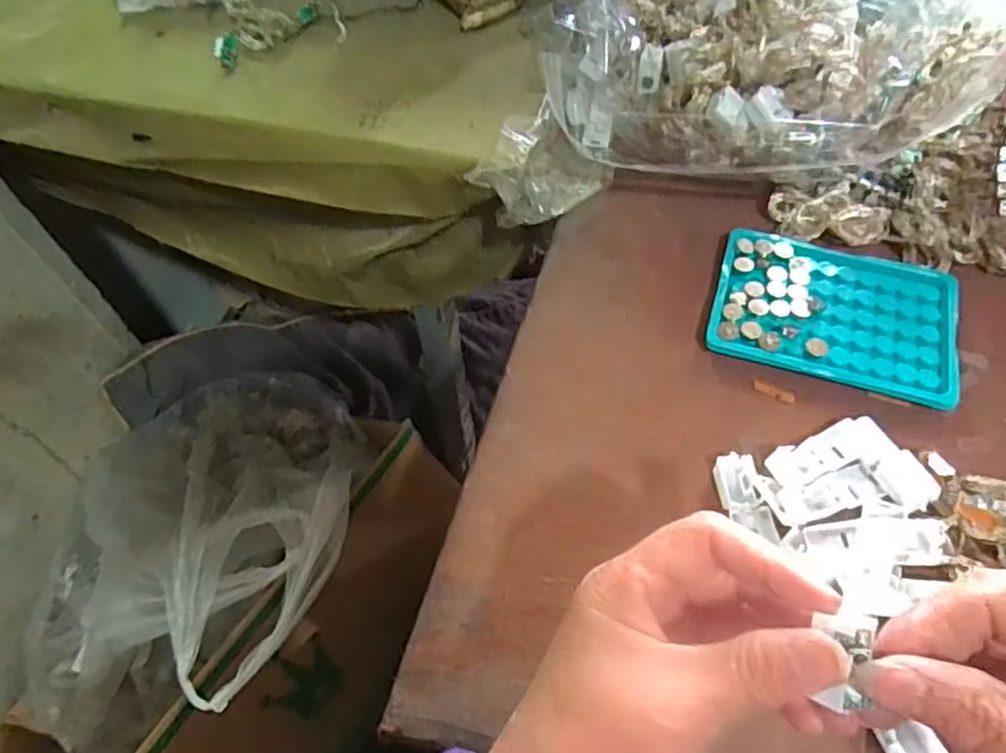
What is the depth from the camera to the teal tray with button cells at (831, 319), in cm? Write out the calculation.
Edges: (713, 292), (959, 350)
Actual size across the line of sight ≈ 14.6 cm
Size in the image = √((959 - 713)² + (350 - 292)²) = 253 px
Focal length ≈ 690 px
Distance = focal length × actual size / size in the image = 690 × 14.6 / 253 = 39.8 cm
